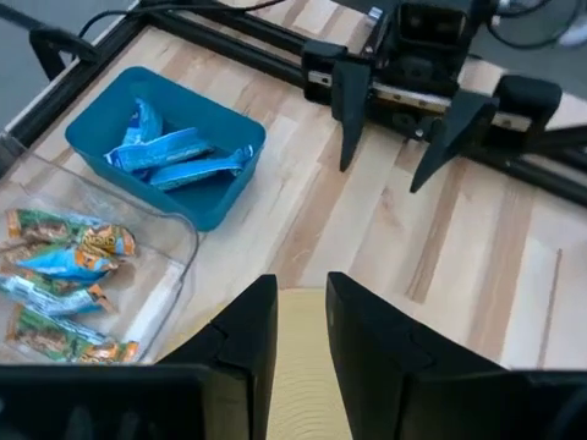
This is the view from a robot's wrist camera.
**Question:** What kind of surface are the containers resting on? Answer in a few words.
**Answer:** A light wooden tabletop

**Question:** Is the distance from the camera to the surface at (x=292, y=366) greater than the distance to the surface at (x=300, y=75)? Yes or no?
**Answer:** No.

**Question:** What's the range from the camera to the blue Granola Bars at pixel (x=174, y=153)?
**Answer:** About 44 cm.

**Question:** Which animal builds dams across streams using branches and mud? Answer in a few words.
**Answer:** The beaver

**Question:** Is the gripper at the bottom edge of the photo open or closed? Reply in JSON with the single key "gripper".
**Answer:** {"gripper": "open"}

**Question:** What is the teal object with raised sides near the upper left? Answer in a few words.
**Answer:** A plastic bin

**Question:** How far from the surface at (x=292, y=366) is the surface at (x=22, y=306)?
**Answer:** About 26 cm.

